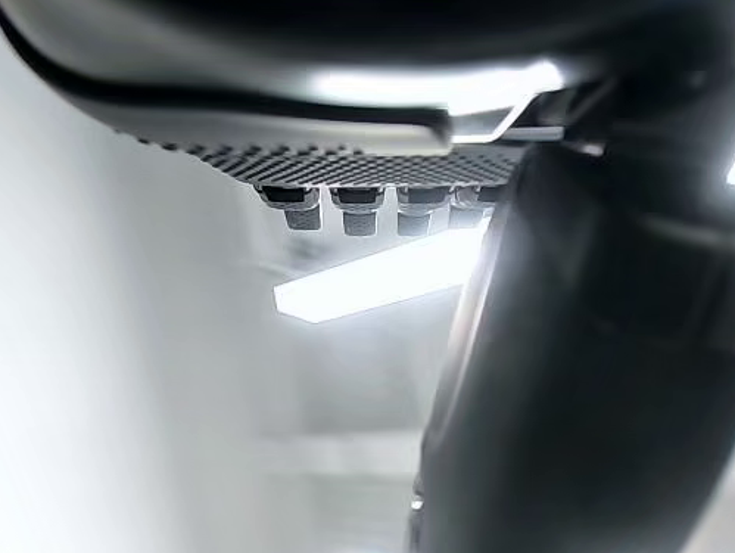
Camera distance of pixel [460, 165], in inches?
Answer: 3.1
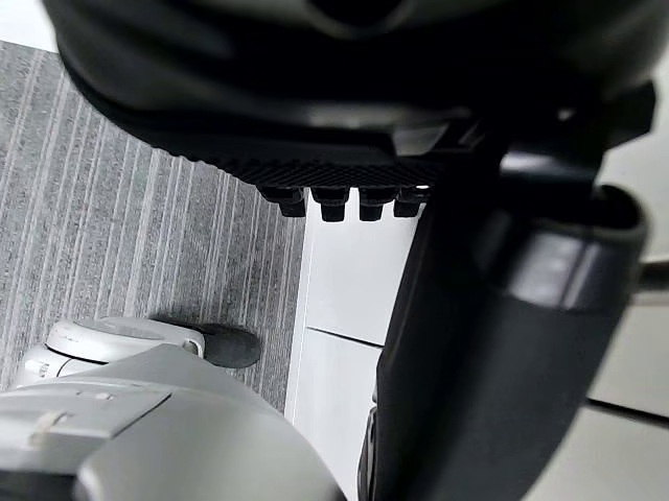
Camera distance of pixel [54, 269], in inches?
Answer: 18.9
